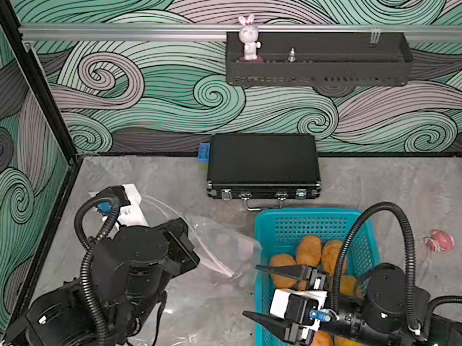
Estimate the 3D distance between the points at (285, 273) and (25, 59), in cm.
84.1
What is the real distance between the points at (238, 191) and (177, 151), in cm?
25.5
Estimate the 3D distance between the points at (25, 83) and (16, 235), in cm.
37.4
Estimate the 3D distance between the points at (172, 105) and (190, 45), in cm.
19.9
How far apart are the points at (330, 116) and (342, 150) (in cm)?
13.5
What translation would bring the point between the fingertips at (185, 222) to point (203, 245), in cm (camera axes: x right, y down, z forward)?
3.1, 3.2, -2.8
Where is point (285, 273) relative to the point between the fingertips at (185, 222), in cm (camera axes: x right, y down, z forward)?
14.7, 6.4, -6.7
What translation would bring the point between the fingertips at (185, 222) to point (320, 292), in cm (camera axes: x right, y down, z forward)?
19.2, 8.6, -8.5
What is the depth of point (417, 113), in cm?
116.6
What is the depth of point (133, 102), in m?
1.149
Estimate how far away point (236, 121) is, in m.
1.198
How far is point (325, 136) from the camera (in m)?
1.234
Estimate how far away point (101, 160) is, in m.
1.230
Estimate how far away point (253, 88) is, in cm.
111.5
